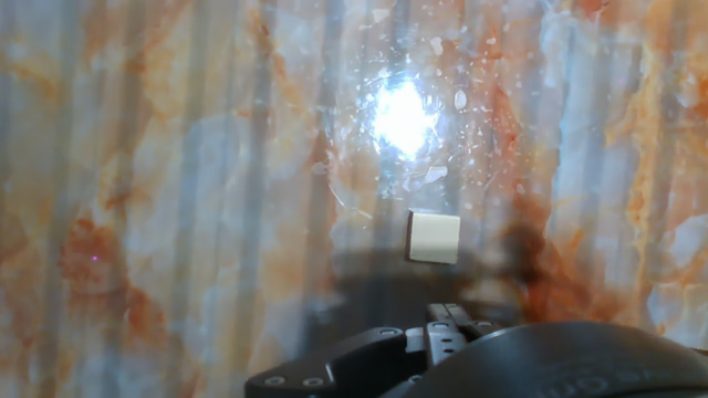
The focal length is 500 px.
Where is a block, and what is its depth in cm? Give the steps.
Pixel: (433, 237)
Opposite edges: (430, 262), (434, 213)
Size in the image = √((434 - 430)² + (262 - 213)²) = 49 px
Physical size ≈ 3.0 cm
Distance = focal length × physical size / size in the image = 500 × 3.0 / 49 = 30.6 cm
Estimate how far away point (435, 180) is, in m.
0.340
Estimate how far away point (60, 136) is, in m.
0.348
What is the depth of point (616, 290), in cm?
33.8
